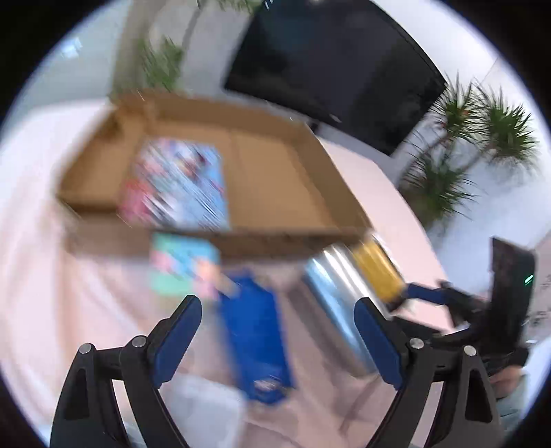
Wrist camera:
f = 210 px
What's the depth to the point at column 215, row 378?
20 cm.

Can you measure the point at column 215, row 378 to the point at column 321, row 165?
44 cm.

Find the depth of the point at column 343, row 319.
24 cm.

The point at column 316, row 148 further away than the point at column 425, row 214? Write 1 for yes and 0 for no.
0

Is the point at column 375, row 314 at less than 20 cm from the camera? Write 1 for yes and 0 for no.
1

Would the point at column 321, row 165 be more than 30 cm from the camera in this shot? Write 1 for yes and 0 for no.
1

